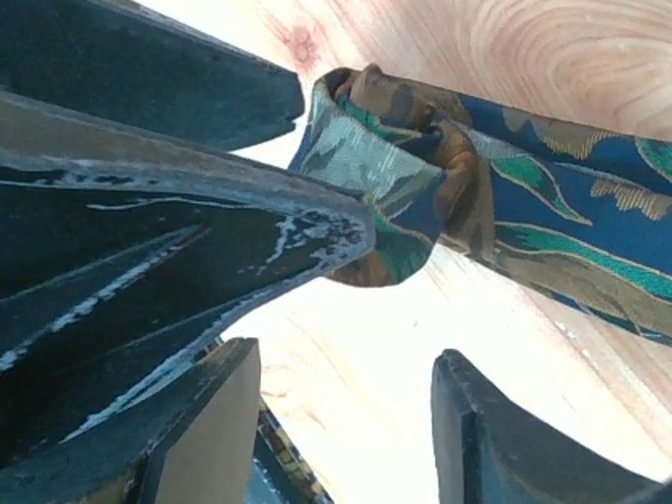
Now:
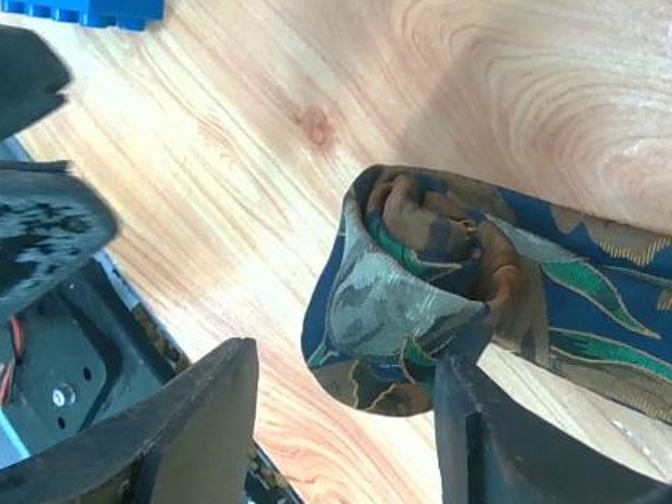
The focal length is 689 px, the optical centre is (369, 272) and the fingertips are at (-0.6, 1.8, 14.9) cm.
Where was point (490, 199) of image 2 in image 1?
[450, 104]
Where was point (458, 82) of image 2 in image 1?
out of view
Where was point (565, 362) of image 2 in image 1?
[508, 256]
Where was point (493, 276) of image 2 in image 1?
[451, 156]
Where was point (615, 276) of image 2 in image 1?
[555, 168]
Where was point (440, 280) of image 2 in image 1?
[402, 144]
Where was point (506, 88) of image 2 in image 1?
out of view
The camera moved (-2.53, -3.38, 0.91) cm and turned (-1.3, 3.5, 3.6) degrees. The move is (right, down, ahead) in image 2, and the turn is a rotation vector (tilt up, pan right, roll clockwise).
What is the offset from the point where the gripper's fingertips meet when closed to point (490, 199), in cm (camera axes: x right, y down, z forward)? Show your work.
Match in image 1: (450, 104)
Lens distortion: small
With the camera's turn undone = (450, 104) rotated by (1.3, -3.5, -3.6) degrees = (397, 85)
Parallax in y = 85 - 199 = -114 px
Pixels from centre = 85 - 272 = -187 px
Depth = (focal length * move down - pixels from centre * move ahead) / parallax = (689 * (-3.38) - (-187) * 0.91) / (-114) = (-2328.82 - (-170.17)) / (-114) = -2158.65 / (-114) = 18.9 cm
Right of the camera = (x - centre x) * depth / focal length = (490 - 369) * 18.9 / 689 = 3.3 cm
Down from the camera = (y - centre y) * depth / focal length = (199 - 272) * 18.9 / 689 = -2.0 cm
Offset = (right, down, depth) - fingertips = (3.3, -2.0, 18.9) - (-0.6, 1.8, 14.9) = (3.9, -3.8, 4.0) cm
Between the fingers? no
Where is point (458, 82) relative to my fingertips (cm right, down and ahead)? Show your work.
Match in image 1: out of view, so can't triangulate
Depth ≈ 19.2 cm
Right of the camera = (x - centre x) * depth / focal length = (458 - 369) * 19.2 / 689 = 2.5 cm
Down from the camera = (y - centre y) * depth / focal length = (82 - 272) * 19.2 / 689 = -5.3 cm
Offset = (right, down, depth) - fingertips = (2.5, -5.3, 19.2) - (-0.6, 1.8, 14.9) = (3.1, -7.1, 4.3) cm
Between the fingers? no
